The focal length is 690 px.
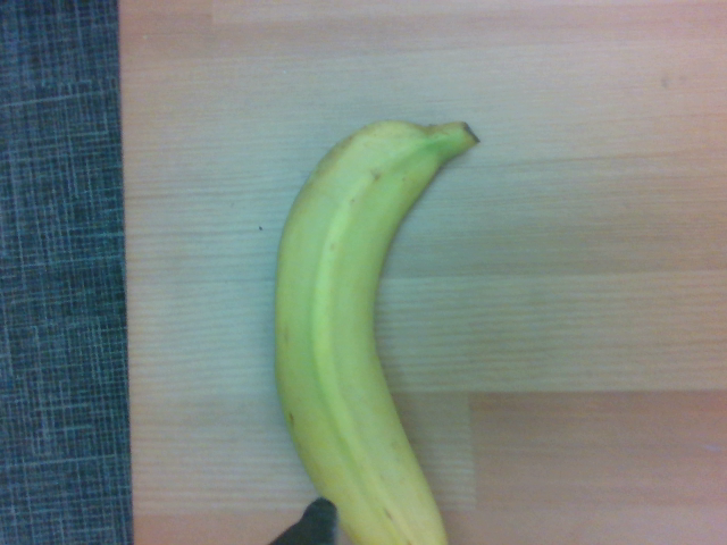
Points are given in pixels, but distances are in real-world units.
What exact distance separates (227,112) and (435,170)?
0.262 ft

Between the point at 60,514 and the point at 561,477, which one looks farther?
the point at 60,514

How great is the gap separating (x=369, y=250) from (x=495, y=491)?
0.099 m

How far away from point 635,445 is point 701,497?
29 mm

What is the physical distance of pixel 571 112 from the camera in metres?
0.250

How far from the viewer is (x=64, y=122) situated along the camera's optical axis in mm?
739

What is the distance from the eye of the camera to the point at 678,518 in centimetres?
24.5

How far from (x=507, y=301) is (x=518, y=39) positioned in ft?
0.313

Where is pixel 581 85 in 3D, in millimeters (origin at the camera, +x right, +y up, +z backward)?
(78, 68, -250)

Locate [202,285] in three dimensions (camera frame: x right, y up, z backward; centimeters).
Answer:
(-6.0, -0.5, -25.4)

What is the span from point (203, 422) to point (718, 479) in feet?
0.607

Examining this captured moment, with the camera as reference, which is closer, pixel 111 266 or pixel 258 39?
pixel 258 39

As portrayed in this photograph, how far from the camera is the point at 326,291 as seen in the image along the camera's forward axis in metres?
0.224

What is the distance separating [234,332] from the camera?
0.832 feet

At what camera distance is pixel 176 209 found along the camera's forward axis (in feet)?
0.837

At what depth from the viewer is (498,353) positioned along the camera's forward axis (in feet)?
0.819

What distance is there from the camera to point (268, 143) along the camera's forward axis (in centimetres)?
25.4

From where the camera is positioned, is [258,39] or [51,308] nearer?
[258,39]

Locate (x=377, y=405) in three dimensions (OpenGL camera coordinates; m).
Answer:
(0.005, -0.044, -0.229)

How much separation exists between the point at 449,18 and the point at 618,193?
88mm

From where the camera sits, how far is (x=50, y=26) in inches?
29.66
